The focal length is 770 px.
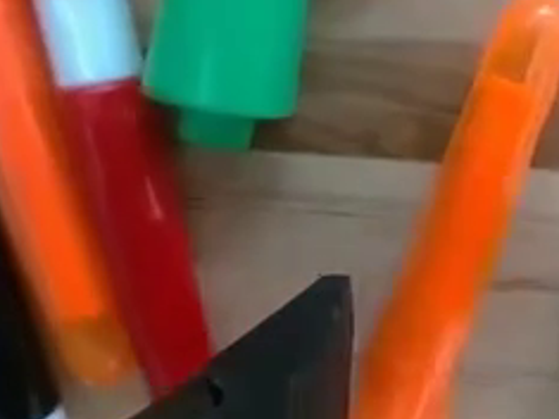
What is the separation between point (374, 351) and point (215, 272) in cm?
2.6

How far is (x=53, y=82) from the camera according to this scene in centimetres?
10.3

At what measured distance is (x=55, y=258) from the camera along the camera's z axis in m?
0.108

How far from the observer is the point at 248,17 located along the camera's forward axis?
9.1 cm

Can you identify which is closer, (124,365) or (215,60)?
(215,60)

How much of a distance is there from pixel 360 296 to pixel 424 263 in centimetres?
1.3

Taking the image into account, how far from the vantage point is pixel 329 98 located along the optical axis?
104 millimetres

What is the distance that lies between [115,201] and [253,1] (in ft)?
0.106

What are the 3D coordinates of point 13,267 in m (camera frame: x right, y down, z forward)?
(-0.036, 0.008, 0.115)

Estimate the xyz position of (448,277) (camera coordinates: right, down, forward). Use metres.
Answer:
(0.023, 0.009, 0.101)

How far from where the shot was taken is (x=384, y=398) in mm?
107

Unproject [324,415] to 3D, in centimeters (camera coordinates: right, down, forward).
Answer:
(0.5, 2.3, 8.6)

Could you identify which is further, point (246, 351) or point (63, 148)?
point (63, 148)

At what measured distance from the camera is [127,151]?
10.3 centimetres

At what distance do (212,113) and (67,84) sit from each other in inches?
0.75

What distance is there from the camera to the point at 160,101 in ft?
0.342

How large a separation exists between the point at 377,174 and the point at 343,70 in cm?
1.5

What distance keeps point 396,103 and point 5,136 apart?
0.051 m

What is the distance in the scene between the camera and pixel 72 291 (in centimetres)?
10.9

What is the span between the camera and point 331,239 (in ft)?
0.361
